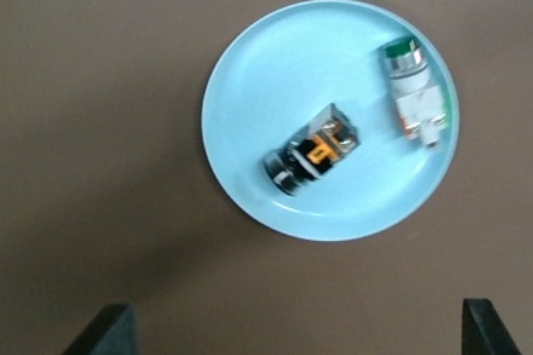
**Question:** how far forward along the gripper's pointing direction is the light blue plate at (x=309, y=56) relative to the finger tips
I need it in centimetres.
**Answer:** around 24 cm

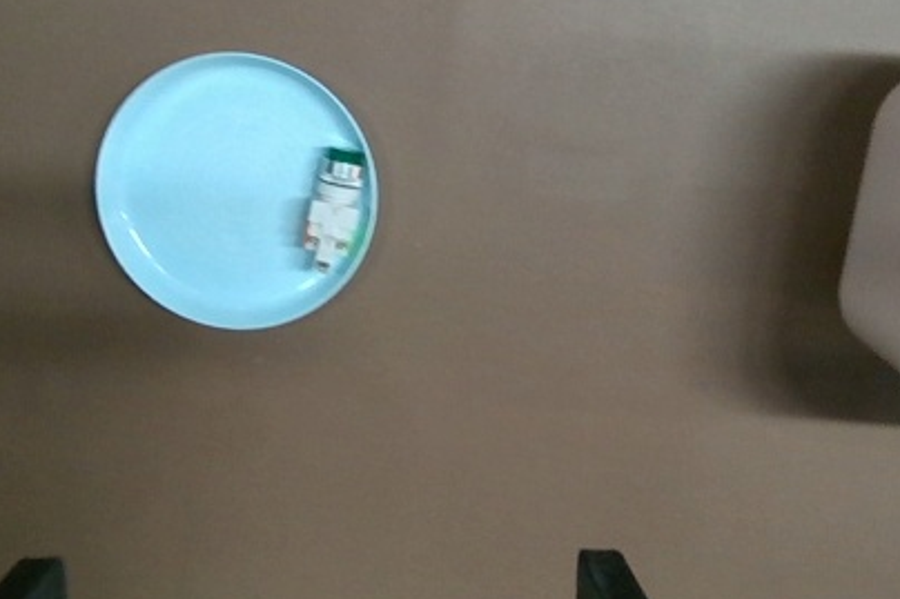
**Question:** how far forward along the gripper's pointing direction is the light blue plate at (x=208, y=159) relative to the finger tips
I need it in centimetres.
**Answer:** around 42 cm

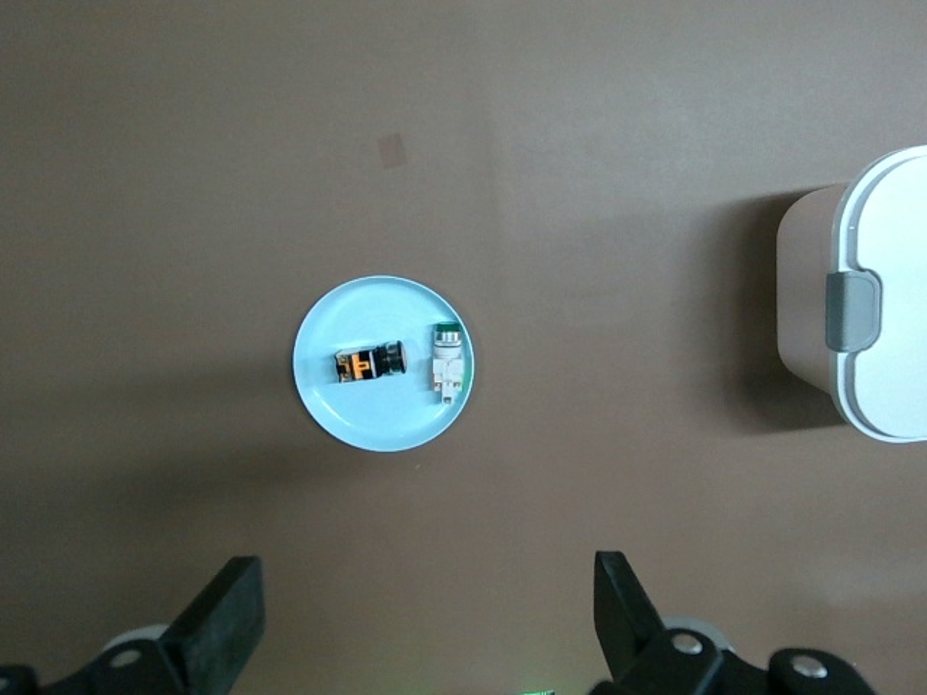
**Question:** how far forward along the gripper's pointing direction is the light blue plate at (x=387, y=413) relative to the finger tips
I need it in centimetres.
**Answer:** around 44 cm

